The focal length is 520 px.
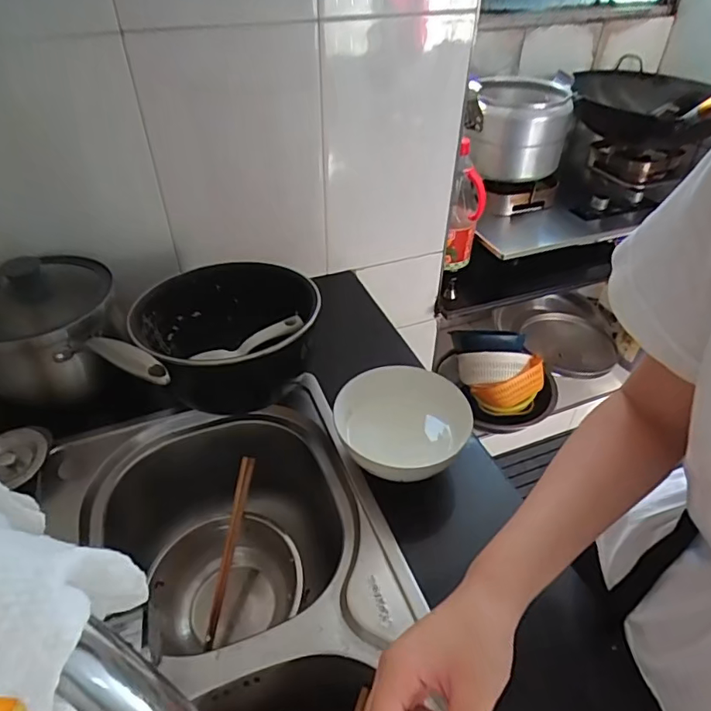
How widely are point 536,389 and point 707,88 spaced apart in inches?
35.95

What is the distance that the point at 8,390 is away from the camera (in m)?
0.651

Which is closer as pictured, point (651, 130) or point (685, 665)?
point (685, 665)

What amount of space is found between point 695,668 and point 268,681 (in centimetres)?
36.2

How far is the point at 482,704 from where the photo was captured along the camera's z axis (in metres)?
0.275

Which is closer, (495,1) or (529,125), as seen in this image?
(529,125)

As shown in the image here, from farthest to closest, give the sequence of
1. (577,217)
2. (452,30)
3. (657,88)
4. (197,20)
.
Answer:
1. (657,88)
2. (577,217)
3. (452,30)
4. (197,20)

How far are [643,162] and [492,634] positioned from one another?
137.4cm

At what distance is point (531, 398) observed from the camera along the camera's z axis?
55.72 inches

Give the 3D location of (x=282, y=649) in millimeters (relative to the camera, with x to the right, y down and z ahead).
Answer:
(-69, 276, 485)

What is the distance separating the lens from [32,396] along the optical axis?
66.7cm

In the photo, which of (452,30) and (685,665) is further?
(452,30)

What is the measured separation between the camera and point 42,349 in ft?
2.015

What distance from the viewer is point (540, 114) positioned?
3.581ft

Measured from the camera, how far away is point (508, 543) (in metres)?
0.334

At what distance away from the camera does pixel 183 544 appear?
659 mm

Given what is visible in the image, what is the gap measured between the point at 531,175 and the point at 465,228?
0.250 meters

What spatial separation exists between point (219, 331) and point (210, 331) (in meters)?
0.013

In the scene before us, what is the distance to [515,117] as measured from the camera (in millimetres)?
1078

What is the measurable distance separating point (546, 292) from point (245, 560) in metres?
0.869

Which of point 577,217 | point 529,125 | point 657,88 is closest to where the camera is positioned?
point 529,125

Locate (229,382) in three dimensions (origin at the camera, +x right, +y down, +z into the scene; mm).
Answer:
(-162, 34, 664)

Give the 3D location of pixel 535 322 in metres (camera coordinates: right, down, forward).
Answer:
(0.612, -0.112, 1.758)
